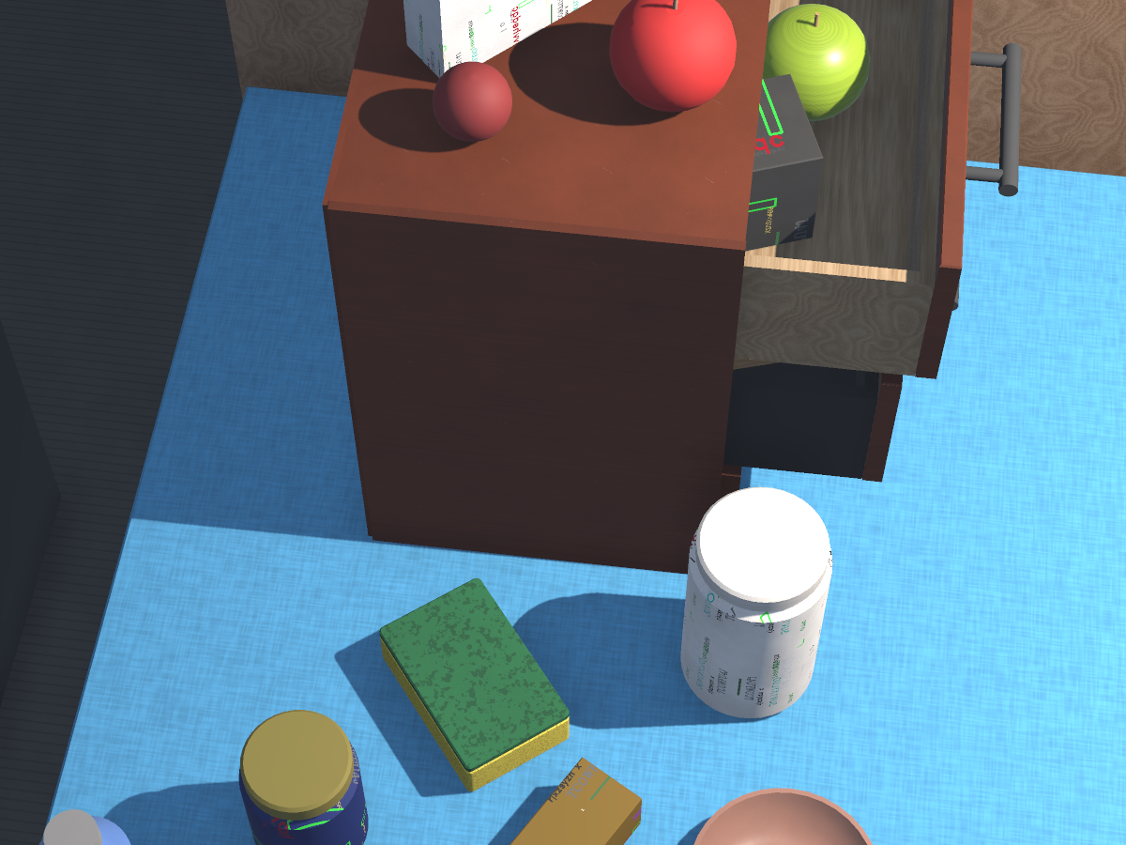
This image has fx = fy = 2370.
<question>0.6m: is the ball at (472, 101) farther than that from the camera?</question>
<answer>yes</answer>
<question>Give me the range from the camera to the point at (249, 202). (in meters) Just the number.</question>
<answer>1.71</answer>
<question>What is the distance between the camera and the sponge at (474, 683)? (in meters) Just the number.</question>
<answer>1.46</answer>
<question>How far is the jar at (754, 602) from me, looking through this camera? (in meters) Just the number.</question>
<answer>1.36</answer>
<question>Can you tell how far the point at (432, 643) is from the camera? (in meters) Just the number.</question>
<answer>1.47</answer>
